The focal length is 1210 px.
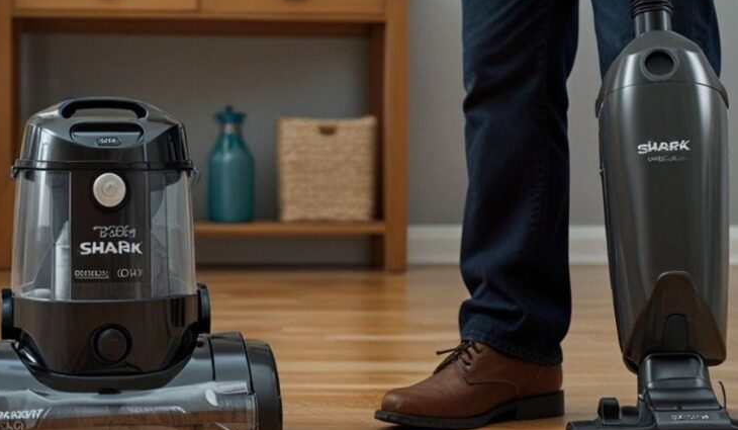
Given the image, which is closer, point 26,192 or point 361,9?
point 26,192

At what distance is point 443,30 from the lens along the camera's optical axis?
3317 millimetres

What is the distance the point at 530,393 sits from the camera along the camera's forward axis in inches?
50.2

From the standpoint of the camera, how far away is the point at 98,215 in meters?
1.02

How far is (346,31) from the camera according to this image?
3.24 meters

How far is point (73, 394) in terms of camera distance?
3.36 feet

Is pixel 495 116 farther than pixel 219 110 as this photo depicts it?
No

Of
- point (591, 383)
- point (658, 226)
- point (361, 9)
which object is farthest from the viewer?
point (361, 9)

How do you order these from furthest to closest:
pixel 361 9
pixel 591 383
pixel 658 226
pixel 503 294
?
pixel 361 9 > pixel 591 383 > pixel 503 294 > pixel 658 226

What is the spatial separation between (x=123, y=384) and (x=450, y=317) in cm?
117

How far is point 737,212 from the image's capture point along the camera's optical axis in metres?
3.38

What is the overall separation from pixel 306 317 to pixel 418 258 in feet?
3.90

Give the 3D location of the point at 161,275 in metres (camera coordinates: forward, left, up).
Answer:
(1.06, 0.18, -0.05)

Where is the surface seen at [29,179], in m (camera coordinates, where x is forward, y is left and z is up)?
(1.06, 0.30, 0.03)

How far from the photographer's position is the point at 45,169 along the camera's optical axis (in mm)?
1027

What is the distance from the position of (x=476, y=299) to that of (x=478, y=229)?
8 centimetres

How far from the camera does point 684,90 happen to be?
1.00 meters

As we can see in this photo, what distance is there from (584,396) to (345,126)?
171cm

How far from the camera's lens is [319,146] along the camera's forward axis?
9.95ft

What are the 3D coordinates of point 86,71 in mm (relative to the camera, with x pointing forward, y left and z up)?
(3274, 767, 390)

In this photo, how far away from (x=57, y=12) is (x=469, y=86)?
1.83m

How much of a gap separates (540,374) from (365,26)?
2.03 m

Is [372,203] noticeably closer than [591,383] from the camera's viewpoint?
No
